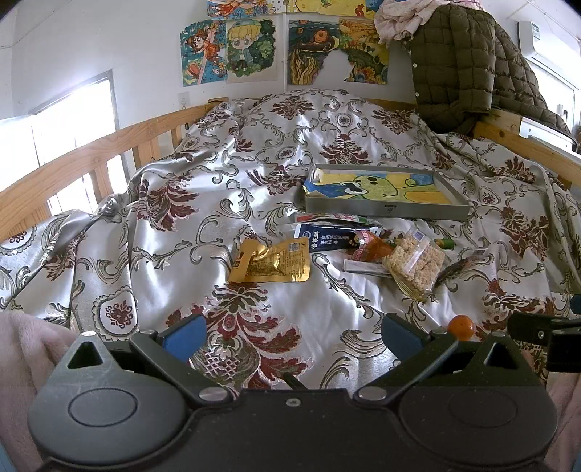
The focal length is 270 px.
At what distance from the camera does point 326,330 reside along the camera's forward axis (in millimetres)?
288

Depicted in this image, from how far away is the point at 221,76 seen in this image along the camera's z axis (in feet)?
3.880

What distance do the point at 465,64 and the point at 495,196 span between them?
1.977ft

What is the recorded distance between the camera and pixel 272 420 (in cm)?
5.1

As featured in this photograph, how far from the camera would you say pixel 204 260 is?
0.352 m

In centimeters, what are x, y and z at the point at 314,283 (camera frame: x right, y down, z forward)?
(2.5, 4.1, 33.8)

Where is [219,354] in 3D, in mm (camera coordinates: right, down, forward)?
(-77, 107, 260)

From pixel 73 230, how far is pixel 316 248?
1.270 feet

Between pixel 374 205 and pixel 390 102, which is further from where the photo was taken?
pixel 390 102

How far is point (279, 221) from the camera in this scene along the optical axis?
19.22 inches

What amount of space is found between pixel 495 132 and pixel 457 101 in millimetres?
230

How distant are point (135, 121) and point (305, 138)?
3.774 feet

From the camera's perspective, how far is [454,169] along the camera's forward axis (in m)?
0.716

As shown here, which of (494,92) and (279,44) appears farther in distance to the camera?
(279,44)

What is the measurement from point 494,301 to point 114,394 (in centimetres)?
40.7

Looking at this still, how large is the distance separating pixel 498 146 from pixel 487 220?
0.368 metres

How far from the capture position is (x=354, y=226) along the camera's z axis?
1.436 ft

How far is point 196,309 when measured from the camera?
29.9 cm

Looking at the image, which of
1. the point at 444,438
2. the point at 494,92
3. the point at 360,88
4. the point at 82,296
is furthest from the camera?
the point at 360,88

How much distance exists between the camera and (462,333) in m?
0.266

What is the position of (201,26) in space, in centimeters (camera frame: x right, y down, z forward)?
(-48.7, -118.5, 100.6)

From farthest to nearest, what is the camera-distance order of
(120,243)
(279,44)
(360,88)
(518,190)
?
(360,88) → (279,44) → (518,190) → (120,243)

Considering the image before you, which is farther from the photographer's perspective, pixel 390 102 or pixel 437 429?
pixel 390 102
